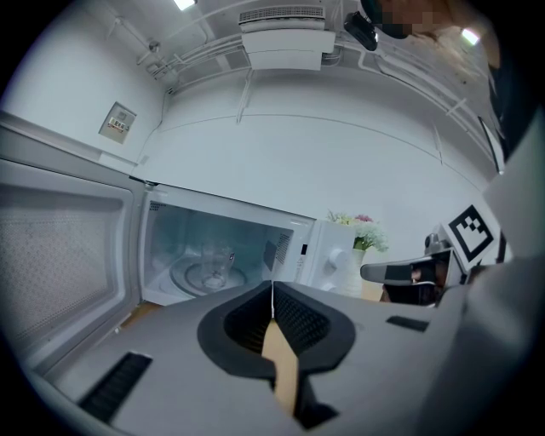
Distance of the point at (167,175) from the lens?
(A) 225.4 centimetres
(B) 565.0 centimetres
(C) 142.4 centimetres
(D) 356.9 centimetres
C
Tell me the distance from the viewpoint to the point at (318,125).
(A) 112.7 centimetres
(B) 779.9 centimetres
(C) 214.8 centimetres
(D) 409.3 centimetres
A
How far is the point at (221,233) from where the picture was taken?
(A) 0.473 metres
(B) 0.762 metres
A
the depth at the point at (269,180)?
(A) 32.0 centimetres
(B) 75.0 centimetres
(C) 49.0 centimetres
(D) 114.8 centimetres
D
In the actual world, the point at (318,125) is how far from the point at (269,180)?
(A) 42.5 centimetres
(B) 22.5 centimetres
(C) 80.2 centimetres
C
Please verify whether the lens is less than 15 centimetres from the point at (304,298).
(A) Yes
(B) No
A
